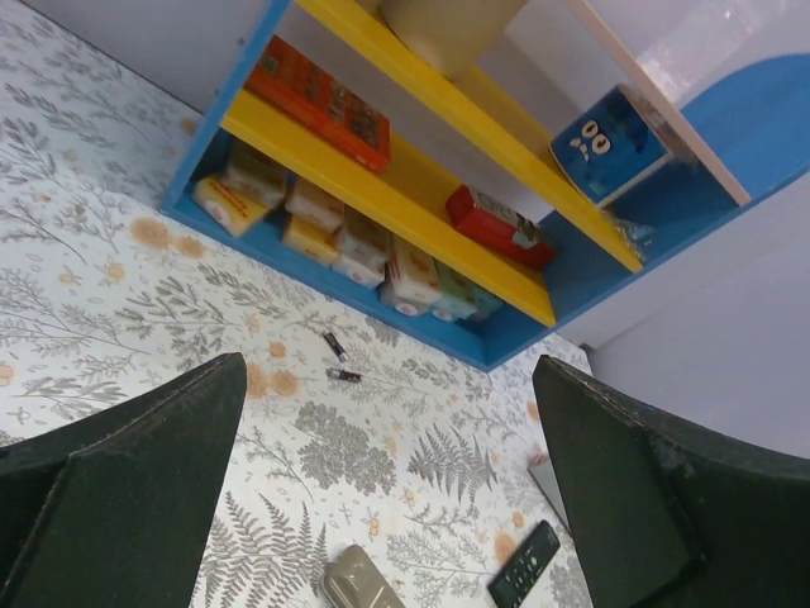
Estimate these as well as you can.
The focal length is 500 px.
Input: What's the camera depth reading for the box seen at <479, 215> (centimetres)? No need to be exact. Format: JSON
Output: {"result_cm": 62}
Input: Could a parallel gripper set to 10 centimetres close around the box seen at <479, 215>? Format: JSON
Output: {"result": true}
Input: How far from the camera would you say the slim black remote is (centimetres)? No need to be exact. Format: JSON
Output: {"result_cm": 54}
